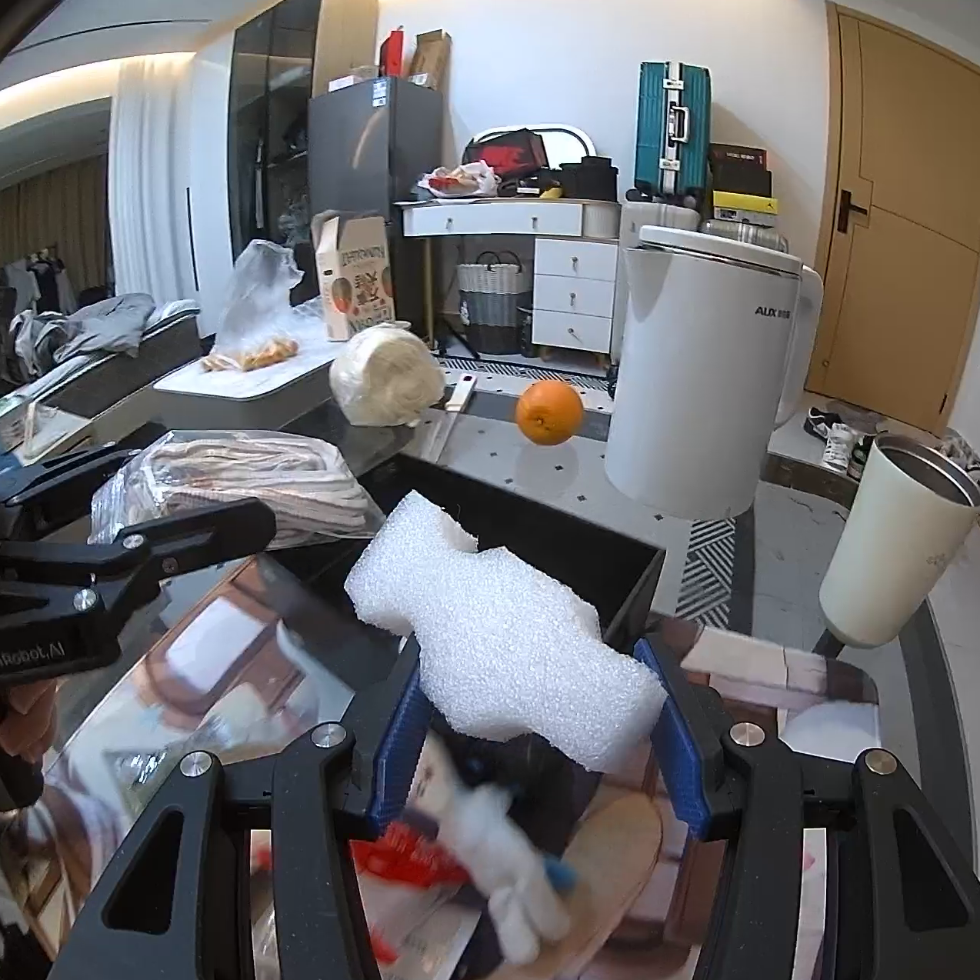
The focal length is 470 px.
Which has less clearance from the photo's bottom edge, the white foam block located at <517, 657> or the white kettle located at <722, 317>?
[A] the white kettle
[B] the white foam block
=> [B]
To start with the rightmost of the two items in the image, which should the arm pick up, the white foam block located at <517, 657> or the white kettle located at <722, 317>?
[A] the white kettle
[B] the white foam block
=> [A]
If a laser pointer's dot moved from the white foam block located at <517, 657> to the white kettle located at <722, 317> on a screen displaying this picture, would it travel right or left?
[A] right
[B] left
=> [A]
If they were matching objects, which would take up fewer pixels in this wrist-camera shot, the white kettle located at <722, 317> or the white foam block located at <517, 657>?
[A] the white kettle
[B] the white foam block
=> [A]
